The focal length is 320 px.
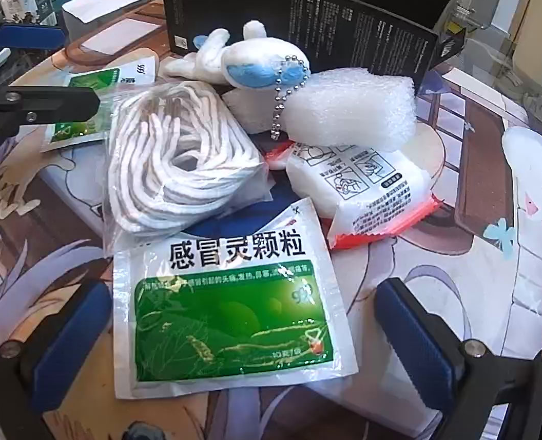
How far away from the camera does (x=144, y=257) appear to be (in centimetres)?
11.2

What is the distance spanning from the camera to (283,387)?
10.2 centimetres

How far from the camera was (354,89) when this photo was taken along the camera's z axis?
0.345 feet

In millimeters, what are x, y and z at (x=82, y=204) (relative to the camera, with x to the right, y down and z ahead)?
(-90, -6, 133)

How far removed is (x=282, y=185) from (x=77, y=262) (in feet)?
0.326

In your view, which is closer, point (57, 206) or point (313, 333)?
point (313, 333)

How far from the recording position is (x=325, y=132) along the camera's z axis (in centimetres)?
11.4

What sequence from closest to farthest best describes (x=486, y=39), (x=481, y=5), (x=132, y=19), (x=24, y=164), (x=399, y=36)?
1. (x=399, y=36)
2. (x=24, y=164)
3. (x=132, y=19)
4. (x=481, y=5)
5. (x=486, y=39)

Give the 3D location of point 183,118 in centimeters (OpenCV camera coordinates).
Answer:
(-3.9, -4.6, 13.4)

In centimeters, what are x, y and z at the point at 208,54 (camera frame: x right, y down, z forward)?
(-3.1, -8.4, 14.2)

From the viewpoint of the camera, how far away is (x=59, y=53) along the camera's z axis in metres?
0.211

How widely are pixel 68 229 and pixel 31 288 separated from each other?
1.33 inches

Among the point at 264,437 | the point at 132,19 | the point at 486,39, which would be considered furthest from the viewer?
the point at 486,39

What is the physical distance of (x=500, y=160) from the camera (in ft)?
0.570

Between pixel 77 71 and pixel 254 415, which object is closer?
pixel 254 415

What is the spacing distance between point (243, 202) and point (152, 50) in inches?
6.80

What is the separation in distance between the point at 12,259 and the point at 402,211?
178 millimetres

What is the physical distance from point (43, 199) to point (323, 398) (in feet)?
0.518

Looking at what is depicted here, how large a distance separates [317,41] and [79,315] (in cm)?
15.6

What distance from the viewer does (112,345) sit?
101mm

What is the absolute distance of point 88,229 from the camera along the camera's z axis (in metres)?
0.126

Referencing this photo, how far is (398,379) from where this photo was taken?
104mm

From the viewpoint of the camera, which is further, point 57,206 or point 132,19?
point 132,19
